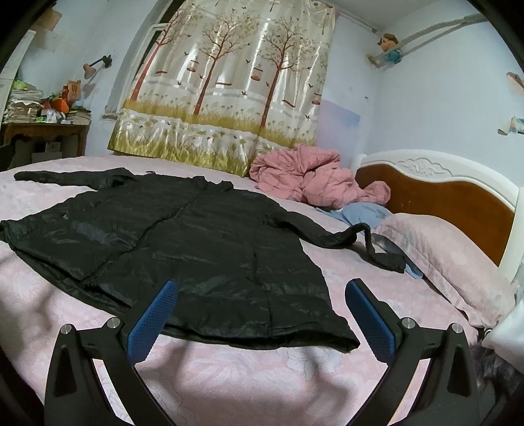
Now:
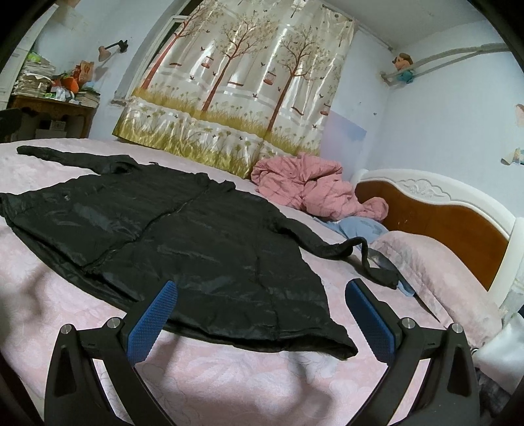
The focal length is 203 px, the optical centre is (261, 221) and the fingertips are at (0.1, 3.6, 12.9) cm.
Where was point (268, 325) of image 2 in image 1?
[261, 322]
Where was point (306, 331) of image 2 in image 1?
[301, 327]
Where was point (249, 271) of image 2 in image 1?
[246, 269]
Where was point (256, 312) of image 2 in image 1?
[251, 310]
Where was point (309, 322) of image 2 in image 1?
[307, 316]
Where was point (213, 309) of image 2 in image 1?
[207, 310]
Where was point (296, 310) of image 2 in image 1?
[294, 304]
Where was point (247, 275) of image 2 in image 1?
[245, 273]
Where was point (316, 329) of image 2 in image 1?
[312, 323]
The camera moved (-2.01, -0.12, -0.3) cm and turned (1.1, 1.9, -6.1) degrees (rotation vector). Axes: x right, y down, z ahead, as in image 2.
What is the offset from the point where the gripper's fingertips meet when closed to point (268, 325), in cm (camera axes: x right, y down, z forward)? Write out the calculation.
In image 1: (261, 322)
Lens distortion: small
Corrected for the turn = (261, 322) rotated by (-1.1, -1.9, 6.1) degrees = (243, 326)
Parallax in x = 243 - 268 = -25 px
Pixels from centre = 243 - 261 = -18 px
Depth = (focal length * move right - pixels from centre * move ahead) / parallax = (203 * (-2.01) - (-18) * (-0.3)) / (-25) = (-408.03 - 5.4) / (-25) = -413.43 / (-25) = 16.5 cm
Right of the camera ≈ 0.6 cm
Down from the camera ≈ 9.4 cm
Offset = (right, down, depth) - fingertips = (0.6, 9.4, 16.5) - (0.1, 3.6, 12.9) = (0.5, 5.8, 3.6) cm
Between the fingers? no
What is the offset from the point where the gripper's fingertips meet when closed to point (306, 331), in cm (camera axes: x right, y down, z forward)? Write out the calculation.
In image 1: (301, 327)
Lens distortion: too large to triangulate
Depth ≈ 15.7 cm
Right of the camera ≈ 4.0 cm
Down from the camera ≈ 9.8 cm
Offset = (right, down, depth) - fingertips = (4.0, 9.8, 15.7) - (0.1, 3.6, 12.9) = (3.9, 6.2, 2.8) cm
Between the fingers? no
